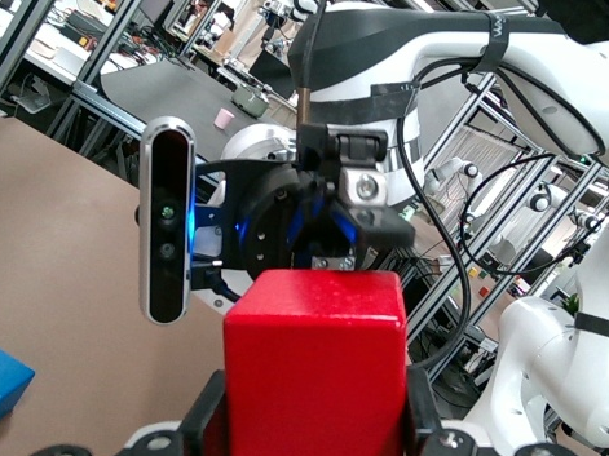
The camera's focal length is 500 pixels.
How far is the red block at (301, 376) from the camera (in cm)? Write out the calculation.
True span: about 4.9 cm
Opposite edges: (226, 376), (405, 376)
Span in pixels = 405 - 226 = 179 px
Distance from the camera = focal length * true span / span in pixels = 500 * 4.9 / 179 = 13.7 cm
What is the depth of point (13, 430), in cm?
51.3
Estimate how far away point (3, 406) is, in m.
0.501
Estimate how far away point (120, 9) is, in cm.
171.3
